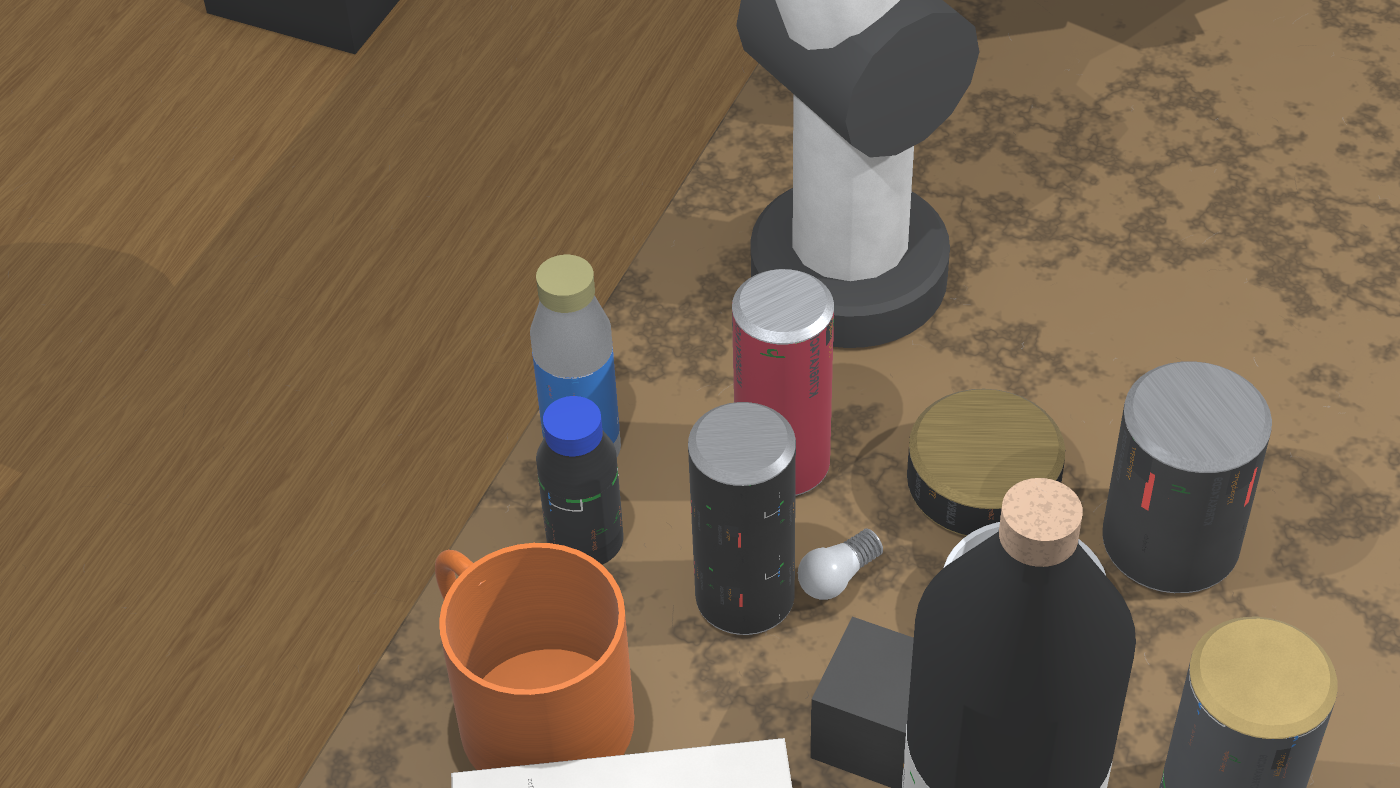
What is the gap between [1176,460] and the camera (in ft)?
3.63

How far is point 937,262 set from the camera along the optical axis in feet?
4.28

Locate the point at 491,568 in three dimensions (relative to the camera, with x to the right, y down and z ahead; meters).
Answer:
(-0.104, 0.087, 1.104)

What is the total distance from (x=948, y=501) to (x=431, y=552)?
888mm

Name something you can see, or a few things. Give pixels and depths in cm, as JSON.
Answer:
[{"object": "can", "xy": [1185, 475], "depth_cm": 110.9}]

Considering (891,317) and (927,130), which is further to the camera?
(891,317)

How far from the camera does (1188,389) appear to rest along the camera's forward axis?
1.14 meters

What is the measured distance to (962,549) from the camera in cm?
118.1

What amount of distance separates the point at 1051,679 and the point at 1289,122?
683 millimetres

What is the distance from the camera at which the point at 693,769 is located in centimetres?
108.0

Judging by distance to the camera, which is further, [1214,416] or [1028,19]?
[1028,19]

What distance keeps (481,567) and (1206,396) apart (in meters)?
0.38

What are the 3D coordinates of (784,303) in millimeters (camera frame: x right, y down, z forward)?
(44, -47, 1149)

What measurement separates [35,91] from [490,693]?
5.199 ft

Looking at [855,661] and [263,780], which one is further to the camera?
[263,780]

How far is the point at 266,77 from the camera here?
95.78 inches

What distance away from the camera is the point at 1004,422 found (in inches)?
48.10

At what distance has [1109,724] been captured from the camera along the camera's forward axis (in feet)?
2.92
